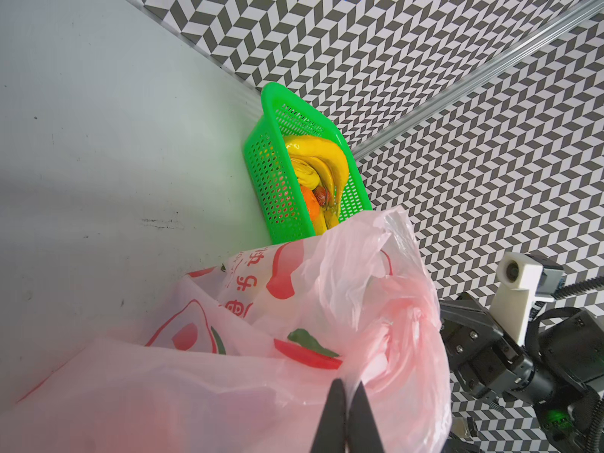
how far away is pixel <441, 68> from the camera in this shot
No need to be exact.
~61 cm

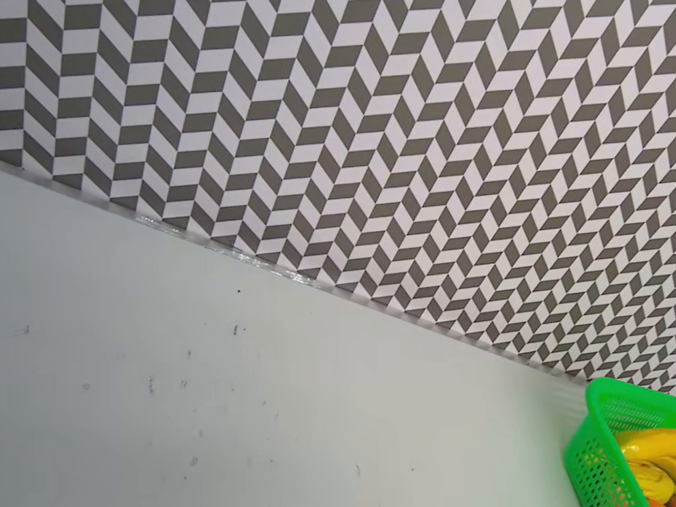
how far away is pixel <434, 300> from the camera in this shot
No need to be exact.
~62 cm

